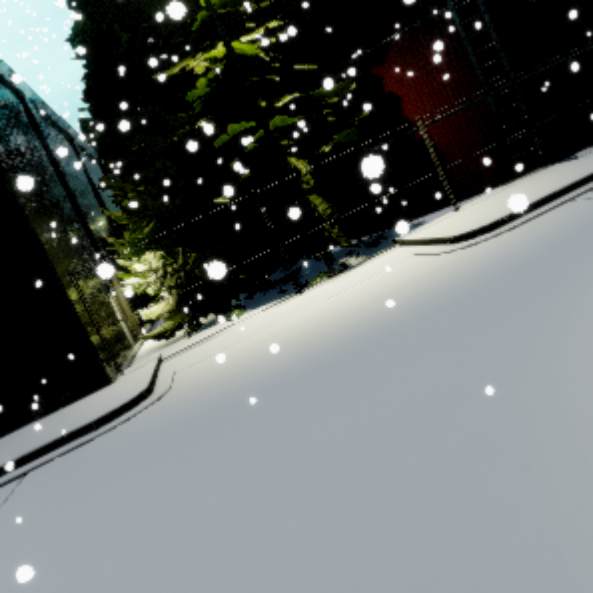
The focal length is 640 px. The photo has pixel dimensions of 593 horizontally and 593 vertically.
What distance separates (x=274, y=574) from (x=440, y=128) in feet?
61.7

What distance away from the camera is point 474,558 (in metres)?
3.86

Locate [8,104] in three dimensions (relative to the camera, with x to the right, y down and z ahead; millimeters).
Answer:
(-9422, -6402, 21473)

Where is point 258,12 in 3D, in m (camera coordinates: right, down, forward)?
(-1.17, -9.10, 20.01)

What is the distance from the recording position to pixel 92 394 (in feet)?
53.1

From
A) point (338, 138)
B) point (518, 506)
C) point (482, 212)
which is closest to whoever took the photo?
point (518, 506)

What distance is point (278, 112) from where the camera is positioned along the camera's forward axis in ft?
65.2

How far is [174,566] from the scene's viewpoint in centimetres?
571

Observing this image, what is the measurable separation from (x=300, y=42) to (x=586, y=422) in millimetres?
21295

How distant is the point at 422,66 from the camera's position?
68.0 ft

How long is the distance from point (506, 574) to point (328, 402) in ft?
14.7

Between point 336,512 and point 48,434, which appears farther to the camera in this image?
point 48,434

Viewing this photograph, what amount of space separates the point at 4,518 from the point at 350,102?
692 inches

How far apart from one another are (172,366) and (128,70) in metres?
10.3

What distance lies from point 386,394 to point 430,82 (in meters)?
16.2

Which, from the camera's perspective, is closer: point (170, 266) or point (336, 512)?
point (336, 512)

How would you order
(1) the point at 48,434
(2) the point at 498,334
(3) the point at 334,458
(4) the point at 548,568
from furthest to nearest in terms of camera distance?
(1) the point at 48,434, (2) the point at 498,334, (3) the point at 334,458, (4) the point at 548,568

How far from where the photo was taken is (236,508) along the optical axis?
6246 millimetres

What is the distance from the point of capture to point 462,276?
11.2 metres

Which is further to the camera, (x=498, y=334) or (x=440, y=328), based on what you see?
(x=440, y=328)

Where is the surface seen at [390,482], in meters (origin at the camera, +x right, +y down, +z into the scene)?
(0.78, 1.49, 5.26)

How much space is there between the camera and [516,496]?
423cm

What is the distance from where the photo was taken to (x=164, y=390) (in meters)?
13.5
